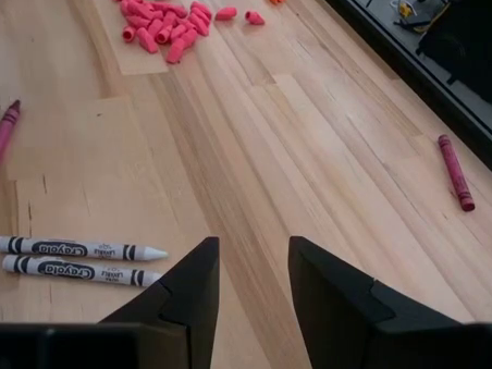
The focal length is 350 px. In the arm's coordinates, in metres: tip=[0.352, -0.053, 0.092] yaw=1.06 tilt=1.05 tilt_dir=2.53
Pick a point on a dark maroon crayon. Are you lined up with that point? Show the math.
Dark maroon crayon: at (454, 172)
Where the gripper would land if lowered vertically: (210, 340)
Error right in the image ~ 0.208 m
Error up in the image ~ 0.148 m
Image right, in the arm's axes = (cos(yaw), sin(yaw)) = (cos(1.06), sin(1.06)) = (0.489, 0.872)
Image up, in the arm's axes = (-sin(yaw), cos(yaw)) = (-0.872, 0.489)
Move = error right * image right + error up * image up = 0.208 * (0.489, 0.872) + 0.148 * (-0.872, 0.489) = (-0.027, 0.254) m
Target = tip + move = (0.352, -0.053) + (-0.027, 0.254) = (0.325, 0.201) m
Distance to move = sqrt((-0.027)**2 + 0.254**2) = 0.255 m
Lined up (within 0.02 m)? 0.255 >= 0.02, so no
